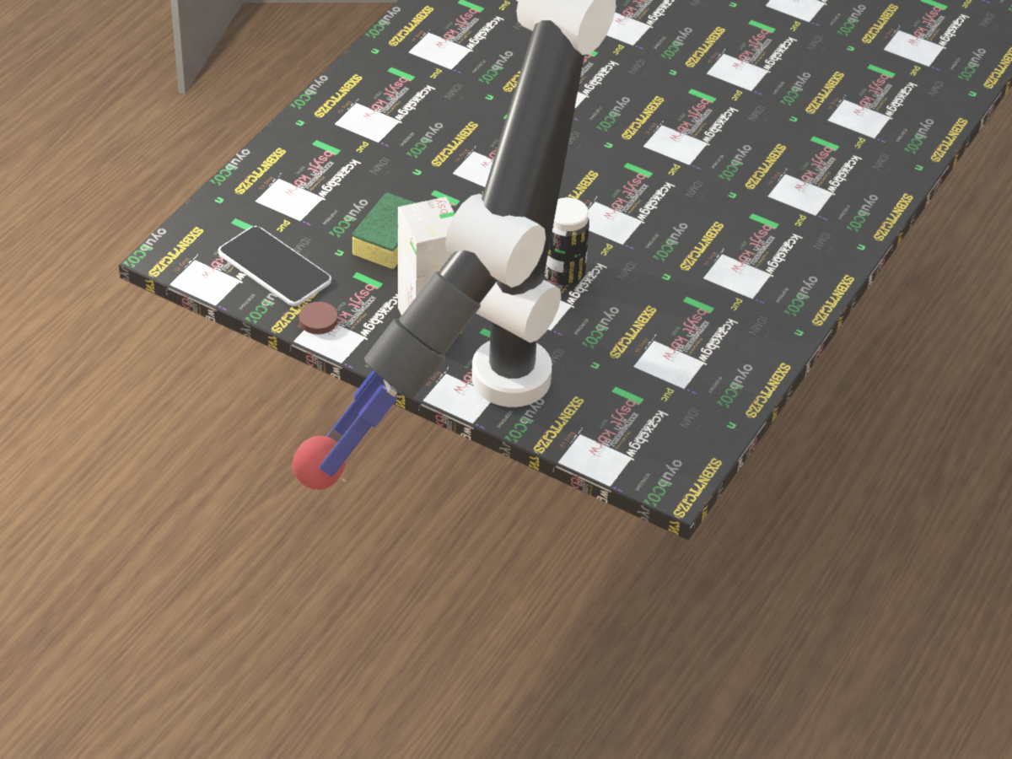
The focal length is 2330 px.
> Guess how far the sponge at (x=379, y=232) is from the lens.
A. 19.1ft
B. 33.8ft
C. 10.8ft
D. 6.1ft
C
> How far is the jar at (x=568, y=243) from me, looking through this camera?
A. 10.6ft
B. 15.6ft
A
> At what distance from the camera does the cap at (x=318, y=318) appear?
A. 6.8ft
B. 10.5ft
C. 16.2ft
B
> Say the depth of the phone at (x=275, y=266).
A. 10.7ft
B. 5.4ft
A
